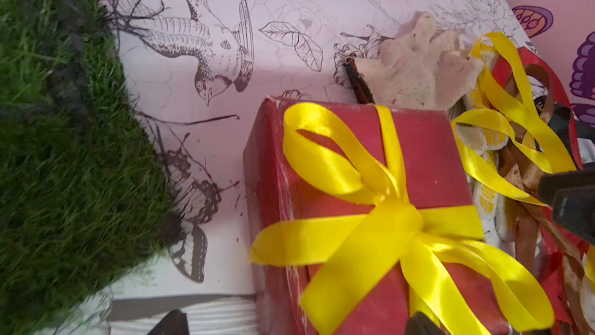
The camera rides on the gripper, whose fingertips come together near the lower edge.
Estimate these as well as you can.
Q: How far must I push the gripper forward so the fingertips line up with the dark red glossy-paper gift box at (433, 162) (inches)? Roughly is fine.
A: 4in more.
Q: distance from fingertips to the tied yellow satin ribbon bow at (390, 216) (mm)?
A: About 55mm.
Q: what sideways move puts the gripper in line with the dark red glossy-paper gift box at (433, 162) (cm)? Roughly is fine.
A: 9cm right, more or less.
